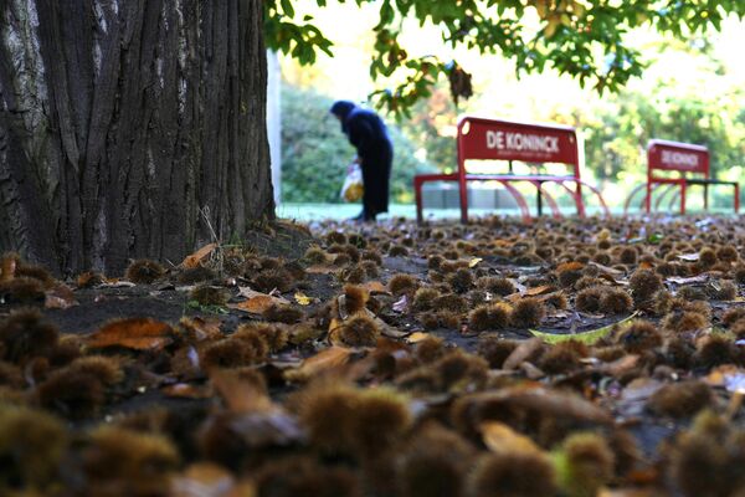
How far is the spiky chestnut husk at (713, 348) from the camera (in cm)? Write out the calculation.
Edge pixels: (696, 351), (736, 351)
Actual span ≈ 10.1 cm
Span in the image = 736 − 696 = 40 px
Focal length ≈ 760 px
Distance from the camera = focal length × actual span ÷ span in the image = 760 × 10.1 ÷ 40 = 191.9 cm
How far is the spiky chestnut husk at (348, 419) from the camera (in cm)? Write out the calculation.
Edge pixels: (297, 408), (413, 420)
Actual span ≈ 18.6 cm
Span in the image = √((413 − 297)² + (420 − 408)²) = 117 px
Distance from the camera = focal length × actual span ÷ span in the image = 760 × 18.6 ÷ 117 = 120.8 cm
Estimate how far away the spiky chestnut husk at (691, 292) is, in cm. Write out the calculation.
Edge pixels: (676, 292), (706, 295)
Actual span ≈ 12.2 cm
Span in the image = √((706 − 676)² + (295 − 292)²) = 30 px
Distance from the camera = focal length × actual span ÷ span in the image = 760 × 12.2 ÷ 30 = 309.1 cm
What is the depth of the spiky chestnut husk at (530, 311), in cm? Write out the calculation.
Edge pixels: (511, 313), (545, 313)
Actual span ≈ 12.0 cm
Span in the image = 545 − 511 = 34 px
Distance from the camera = focal length × actual span ÷ span in the image = 760 × 12.0 ÷ 34 = 268.2 cm
